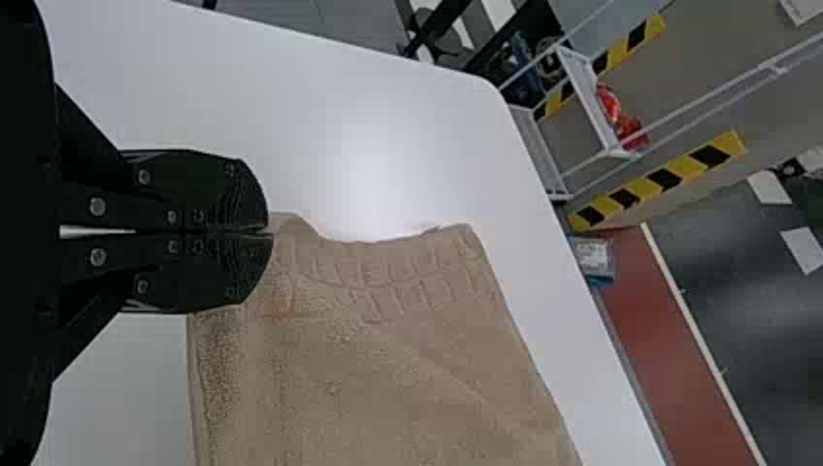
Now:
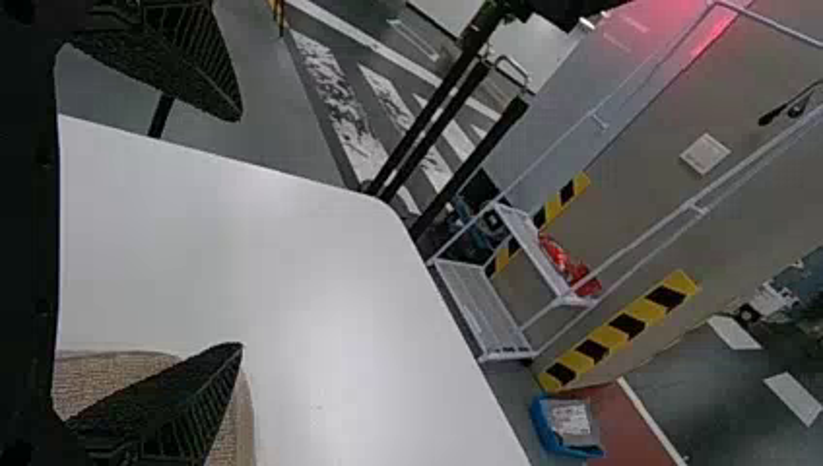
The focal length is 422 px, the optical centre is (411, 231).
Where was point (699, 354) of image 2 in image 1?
[726, 206]
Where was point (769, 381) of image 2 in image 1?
[786, 234]
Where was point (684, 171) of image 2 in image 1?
[777, 17]
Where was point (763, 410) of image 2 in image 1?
[769, 259]
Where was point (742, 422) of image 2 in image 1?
[745, 267]
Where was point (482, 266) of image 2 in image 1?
[531, 110]
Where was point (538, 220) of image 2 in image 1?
[598, 66]
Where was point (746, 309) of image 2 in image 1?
[790, 164]
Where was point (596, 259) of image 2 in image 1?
[650, 114]
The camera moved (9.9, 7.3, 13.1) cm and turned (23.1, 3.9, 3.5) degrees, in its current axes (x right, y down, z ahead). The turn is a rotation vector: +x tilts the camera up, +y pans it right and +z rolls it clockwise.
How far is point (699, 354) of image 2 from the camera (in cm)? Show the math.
Same point in image 1: (726, 206)
Lens distortion: small
Without the rotation = (726, 206) rotated by (-23.1, -3.9, -3.5) degrees = (700, 360)
Shift in y = 360 − 354 = 6 px, too small to triangulate
Depth ≈ 399.5 cm
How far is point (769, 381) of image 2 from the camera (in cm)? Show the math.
Same point in image 1: (786, 234)
Lens distortion: small
Without the rotation = (786, 234) rotated by (-23.1, -3.9, -3.5) degrees = (767, 385)
Shift in y = 385 − 381 = 4 px, too small to triangulate
Depth ≈ 493.1 cm
